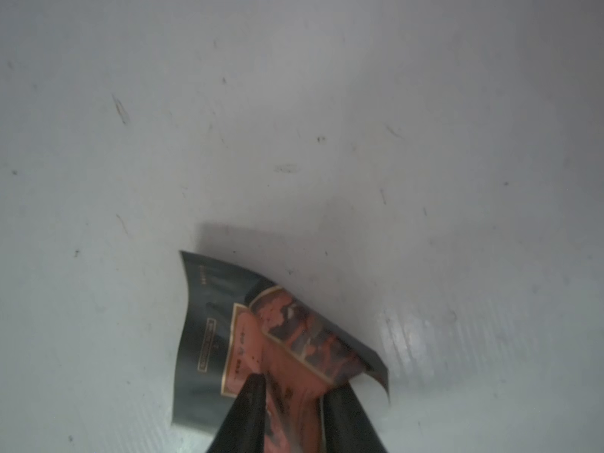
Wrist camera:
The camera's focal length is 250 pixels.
Prompt: What direction, left or right, puts the gripper in line with the loose sachet seen at (252, 333)?
Response: Hmm, left.

